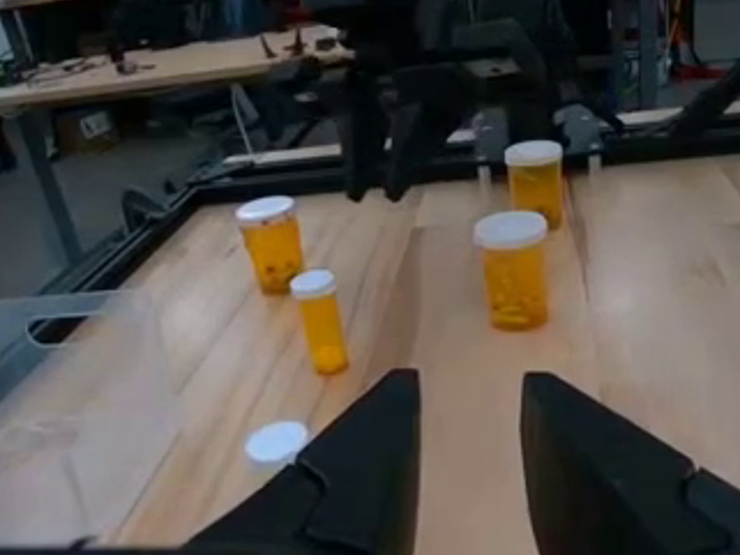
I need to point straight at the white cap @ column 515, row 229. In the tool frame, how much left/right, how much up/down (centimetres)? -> 5.0 centimeters right, 7.0 centimeters down.
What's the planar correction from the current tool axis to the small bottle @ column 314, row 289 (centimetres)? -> 7.0 centimeters left, 9.5 centimeters down.
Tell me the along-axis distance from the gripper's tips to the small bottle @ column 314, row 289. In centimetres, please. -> 31.0 centimeters.
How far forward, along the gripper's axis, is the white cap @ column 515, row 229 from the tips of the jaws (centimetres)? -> 34.8 centimeters.
